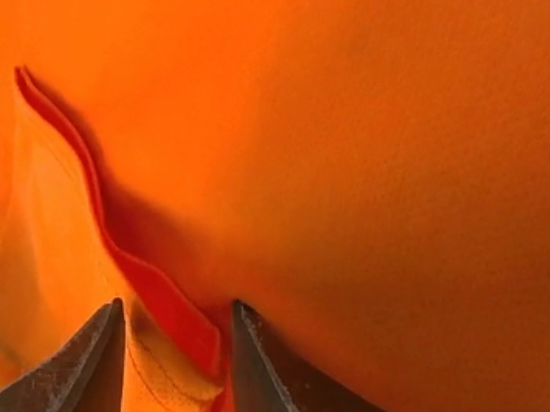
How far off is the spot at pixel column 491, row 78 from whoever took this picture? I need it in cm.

It's about 9.5 centimetres away.

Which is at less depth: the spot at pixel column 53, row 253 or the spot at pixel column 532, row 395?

The spot at pixel column 532, row 395 is closer to the camera.

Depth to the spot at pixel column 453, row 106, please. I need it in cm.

That's 10.0 centimetres.

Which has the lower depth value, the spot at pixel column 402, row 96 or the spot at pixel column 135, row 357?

the spot at pixel column 402, row 96

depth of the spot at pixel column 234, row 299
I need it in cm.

It's 14.7 centimetres away.

